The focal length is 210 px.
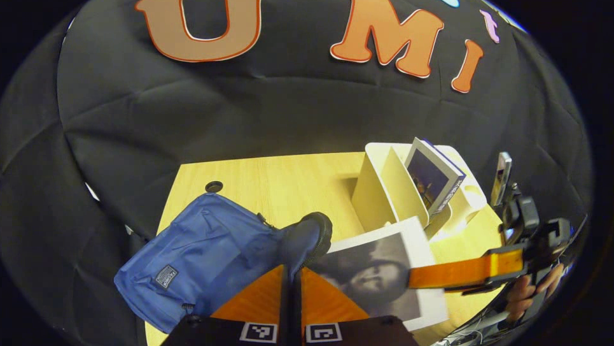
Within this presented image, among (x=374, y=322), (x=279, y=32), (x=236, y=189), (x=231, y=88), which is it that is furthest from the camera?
(x=236, y=189)

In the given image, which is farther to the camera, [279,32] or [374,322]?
[279,32]

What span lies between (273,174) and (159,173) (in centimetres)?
41.6

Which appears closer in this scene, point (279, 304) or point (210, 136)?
point (279, 304)

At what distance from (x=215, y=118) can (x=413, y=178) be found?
56.7cm

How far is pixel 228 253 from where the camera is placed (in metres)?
0.31

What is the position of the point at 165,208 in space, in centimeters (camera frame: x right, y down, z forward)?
(-41.7, 11.6, 48.7)

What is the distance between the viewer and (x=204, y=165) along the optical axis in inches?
25.48

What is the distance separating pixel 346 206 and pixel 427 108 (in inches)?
20.51

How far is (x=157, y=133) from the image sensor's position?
0.48 m

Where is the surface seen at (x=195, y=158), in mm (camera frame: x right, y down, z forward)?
(-379, -61, 621)

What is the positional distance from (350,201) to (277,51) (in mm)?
497

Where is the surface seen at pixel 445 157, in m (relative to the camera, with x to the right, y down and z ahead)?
(0.299, -0.041, 0.366)

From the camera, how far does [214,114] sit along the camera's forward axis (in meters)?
0.52

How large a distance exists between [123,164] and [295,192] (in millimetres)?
589

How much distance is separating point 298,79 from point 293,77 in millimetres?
13

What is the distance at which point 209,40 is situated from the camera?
0.33m

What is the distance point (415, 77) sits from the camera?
52.8cm

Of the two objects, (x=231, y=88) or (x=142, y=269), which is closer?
(x=142, y=269)

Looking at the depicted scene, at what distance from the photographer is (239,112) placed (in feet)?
1.76

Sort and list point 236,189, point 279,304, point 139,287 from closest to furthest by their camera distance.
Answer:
point 279,304
point 139,287
point 236,189

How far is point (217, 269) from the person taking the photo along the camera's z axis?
287mm

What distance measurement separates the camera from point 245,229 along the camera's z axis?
1.161 ft
